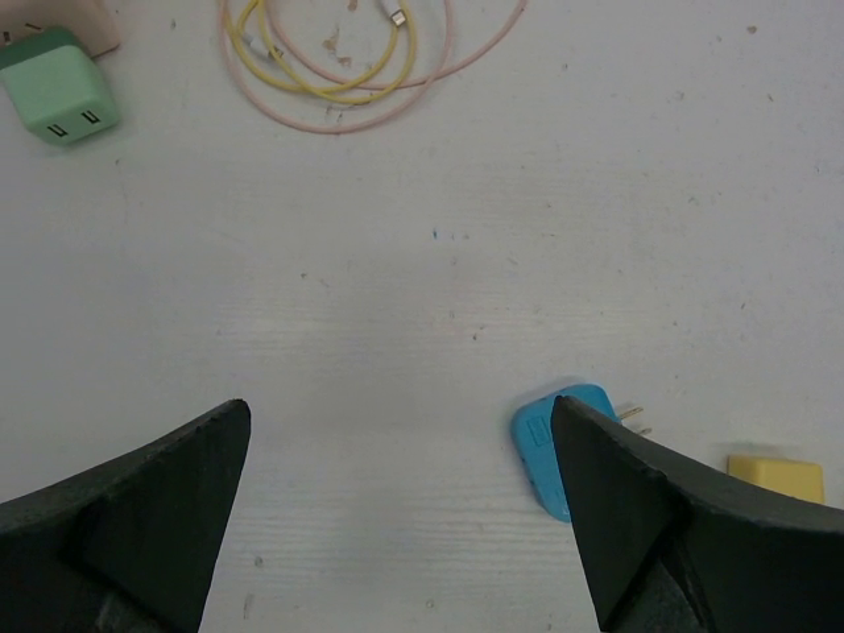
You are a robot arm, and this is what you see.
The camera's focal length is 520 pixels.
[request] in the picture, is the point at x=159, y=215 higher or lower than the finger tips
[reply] Higher.
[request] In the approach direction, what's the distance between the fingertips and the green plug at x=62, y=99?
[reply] 176 mm.
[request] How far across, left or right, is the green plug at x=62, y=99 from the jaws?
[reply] 178 mm to the left.
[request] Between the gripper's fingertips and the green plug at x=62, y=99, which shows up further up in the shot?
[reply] The green plug at x=62, y=99.
